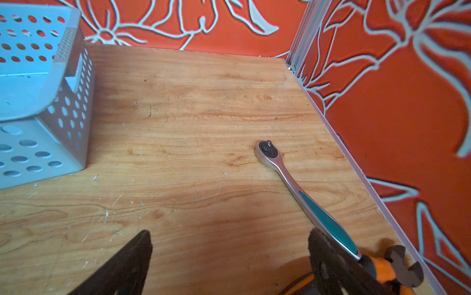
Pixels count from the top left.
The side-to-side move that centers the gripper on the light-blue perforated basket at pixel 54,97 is 14.1 centimetres left.
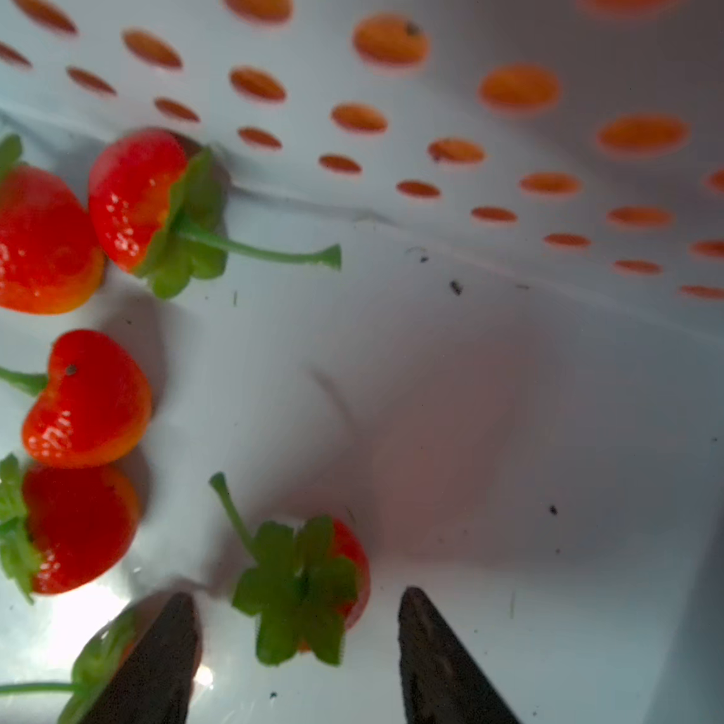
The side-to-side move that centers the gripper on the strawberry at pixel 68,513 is 4.9 centimetres left.
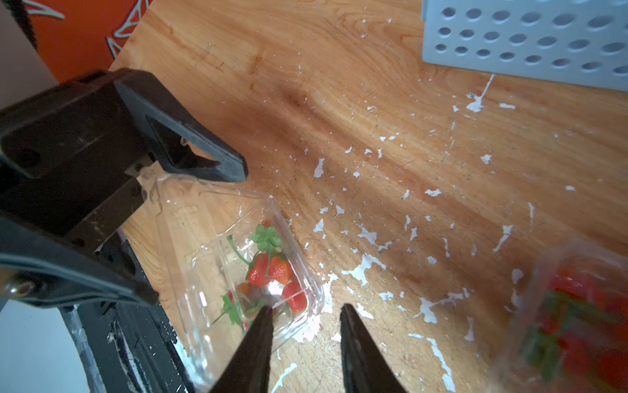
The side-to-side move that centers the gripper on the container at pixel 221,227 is 10.0 centimetres left.
